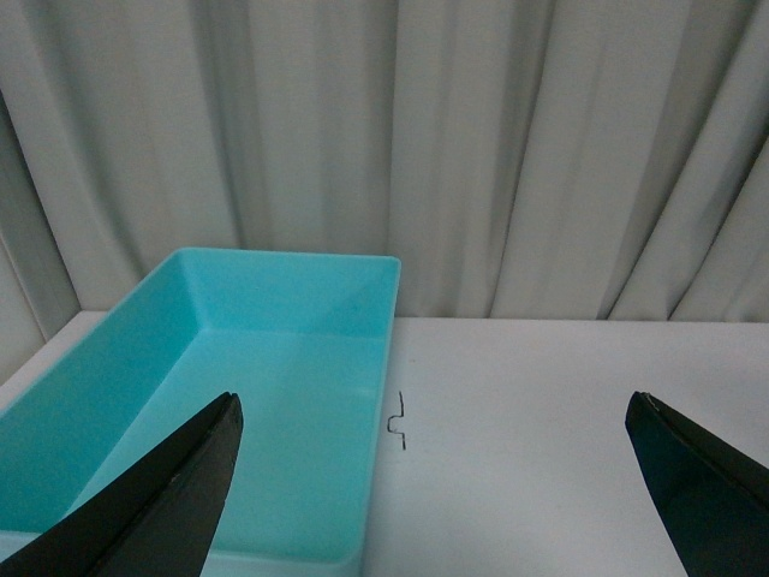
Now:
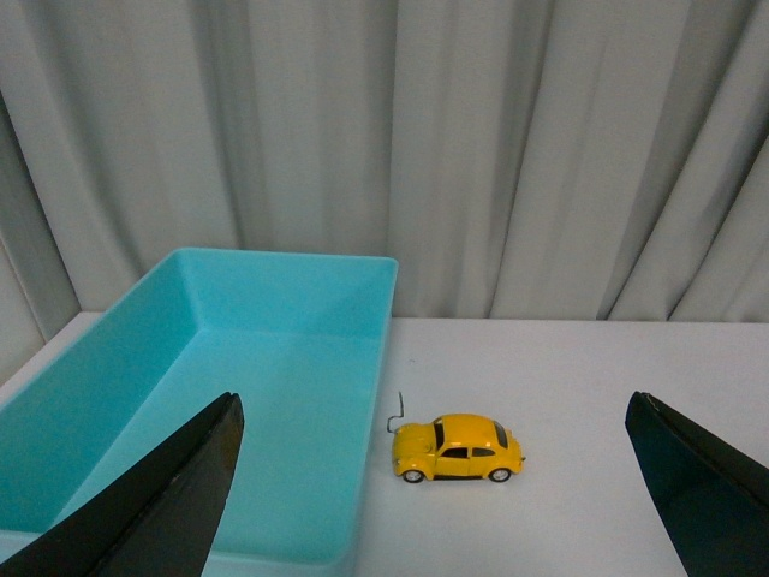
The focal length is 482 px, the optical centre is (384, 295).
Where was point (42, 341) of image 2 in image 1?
[43, 341]
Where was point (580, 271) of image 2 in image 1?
[581, 270]
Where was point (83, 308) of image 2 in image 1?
[84, 307]
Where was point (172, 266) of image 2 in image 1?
[174, 266]
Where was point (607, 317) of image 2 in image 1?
[607, 317]
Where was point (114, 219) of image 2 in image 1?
[115, 219]
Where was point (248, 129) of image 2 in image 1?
[249, 128]
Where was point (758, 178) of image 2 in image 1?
[759, 178]
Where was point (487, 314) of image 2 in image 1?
[487, 313]
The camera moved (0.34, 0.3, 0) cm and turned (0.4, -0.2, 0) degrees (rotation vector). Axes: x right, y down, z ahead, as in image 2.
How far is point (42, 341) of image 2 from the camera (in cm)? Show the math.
Match in image 1: (43, 341)
Lens distortion: small
Without the rotation = (43, 341) rotated by (-0.4, 0.2, 0) degrees = (45, 344)
Parallax in x = 45 - 42 = 3 px, too small to triangulate
Depth by eye ~ 53.2 cm
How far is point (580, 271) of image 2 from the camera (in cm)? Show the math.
Match in image 1: (581, 270)
Lens distortion: small
Without the rotation = (581, 270) rotated by (-0.4, 0.2, 0) degrees = (583, 273)
Parallax in x = 583 - 580 = 3 px, too small to triangulate
Depth by eye ~ 54.4 cm
